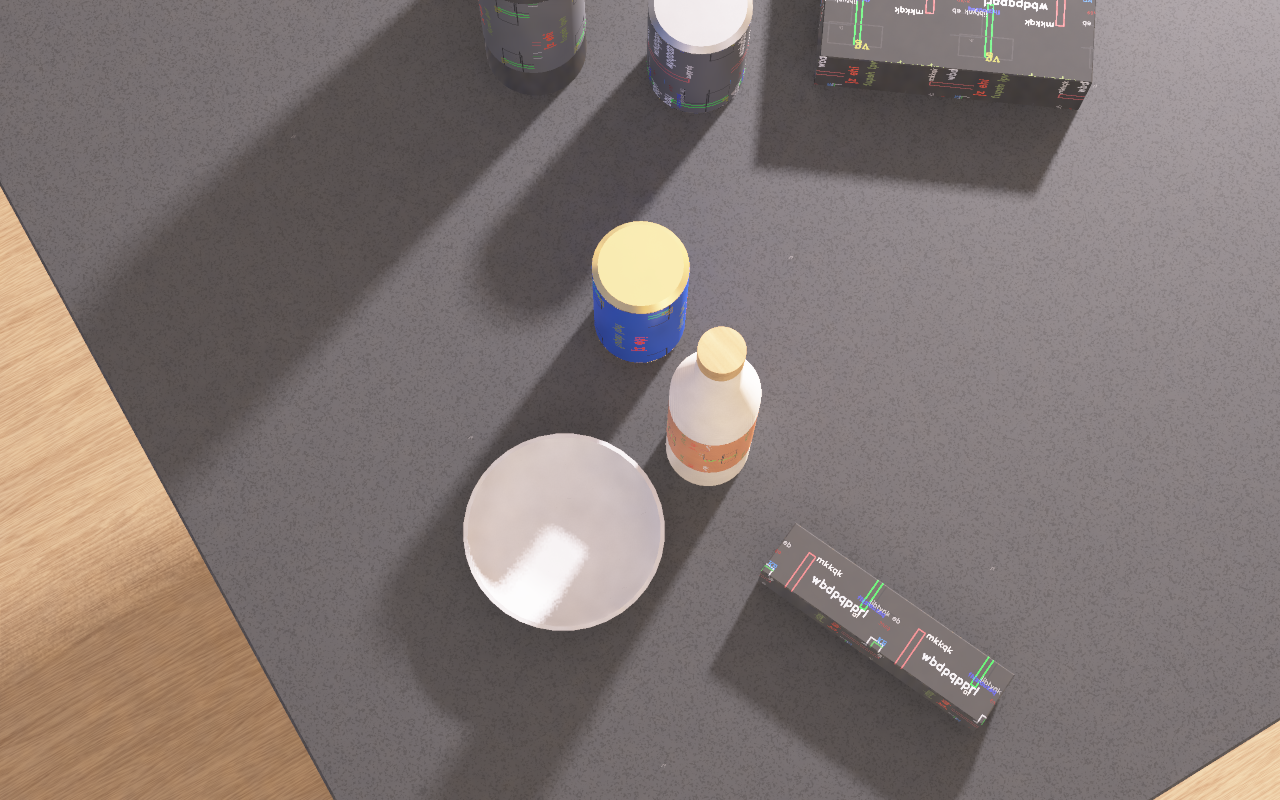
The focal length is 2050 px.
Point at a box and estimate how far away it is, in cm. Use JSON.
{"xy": [885, 627], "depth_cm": 139.8}
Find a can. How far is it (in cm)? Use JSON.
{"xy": [697, 51], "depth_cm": 143.7}
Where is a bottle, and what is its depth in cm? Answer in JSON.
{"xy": [712, 409], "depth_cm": 130.5}
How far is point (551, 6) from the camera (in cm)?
141.1
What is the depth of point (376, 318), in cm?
149.4
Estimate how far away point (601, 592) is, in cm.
143.2
